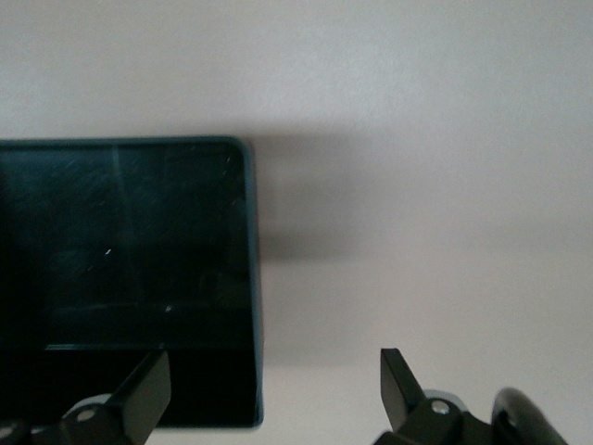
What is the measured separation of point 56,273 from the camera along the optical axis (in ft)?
1.186

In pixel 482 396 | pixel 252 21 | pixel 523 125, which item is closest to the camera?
pixel 252 21

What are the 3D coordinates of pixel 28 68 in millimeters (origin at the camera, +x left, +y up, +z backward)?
(239, 138, -314)

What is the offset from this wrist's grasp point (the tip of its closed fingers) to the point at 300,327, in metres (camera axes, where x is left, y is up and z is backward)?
(-0.013, -0.052, -0.223)

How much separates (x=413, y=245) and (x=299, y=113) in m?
0.170

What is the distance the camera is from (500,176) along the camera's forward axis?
1.106 ft

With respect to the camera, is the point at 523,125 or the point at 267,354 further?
the point at 267,354

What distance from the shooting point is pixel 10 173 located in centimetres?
32.9

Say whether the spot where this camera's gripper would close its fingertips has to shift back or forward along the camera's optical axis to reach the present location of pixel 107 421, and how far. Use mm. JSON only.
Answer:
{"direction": "back", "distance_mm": 63}

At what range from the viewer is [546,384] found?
40.5 centimetres

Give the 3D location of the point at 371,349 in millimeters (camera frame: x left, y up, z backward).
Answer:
(-80, -139, -394)

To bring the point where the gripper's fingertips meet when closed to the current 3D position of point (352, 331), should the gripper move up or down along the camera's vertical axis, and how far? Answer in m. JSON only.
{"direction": "down", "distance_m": 0.056}

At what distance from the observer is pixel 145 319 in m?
0.375

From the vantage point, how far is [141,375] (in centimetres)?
12.5

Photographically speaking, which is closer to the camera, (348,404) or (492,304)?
(492,304)

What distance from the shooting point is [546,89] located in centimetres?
31.4

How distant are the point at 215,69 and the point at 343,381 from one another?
1.149ft

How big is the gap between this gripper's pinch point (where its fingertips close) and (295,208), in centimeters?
20.0

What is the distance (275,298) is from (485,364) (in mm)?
248

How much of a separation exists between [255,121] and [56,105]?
182 millimetres

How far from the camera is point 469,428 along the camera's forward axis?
0.326ft

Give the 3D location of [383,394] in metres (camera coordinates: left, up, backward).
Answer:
(-0.035, -0.070, -0.146)

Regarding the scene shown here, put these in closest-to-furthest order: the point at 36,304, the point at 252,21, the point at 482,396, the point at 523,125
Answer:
the point at 252,21, the point at 523,125, the point at 36,304, the point at 482,396

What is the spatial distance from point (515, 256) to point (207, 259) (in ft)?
1.017

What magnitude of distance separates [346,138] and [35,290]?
0.349 metres

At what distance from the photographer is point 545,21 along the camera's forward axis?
299 millimetres

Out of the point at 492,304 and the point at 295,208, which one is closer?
the point at 295,208
